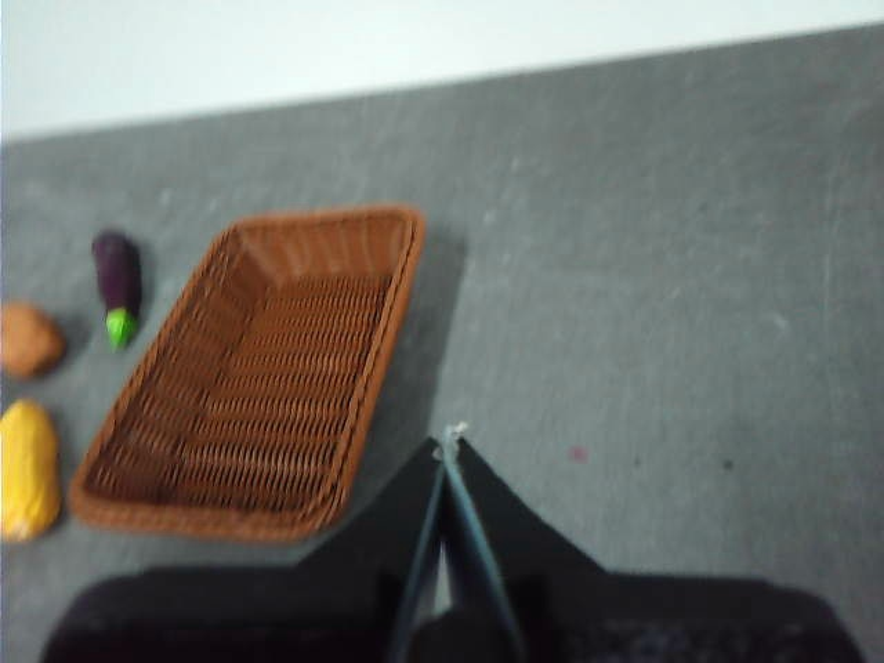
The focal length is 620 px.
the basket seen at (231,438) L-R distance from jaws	16.7cm left.
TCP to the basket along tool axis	30.5cm.
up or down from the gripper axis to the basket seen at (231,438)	Down.
